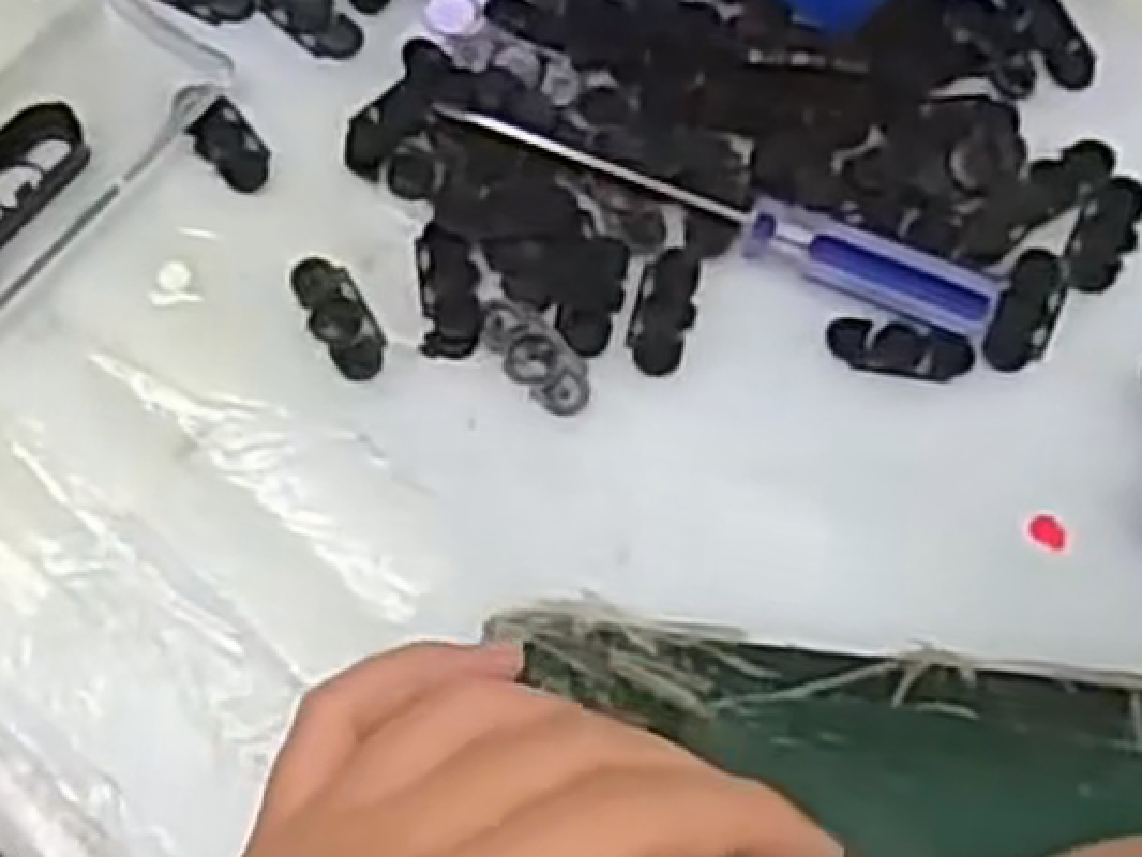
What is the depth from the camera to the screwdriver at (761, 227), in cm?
35.6
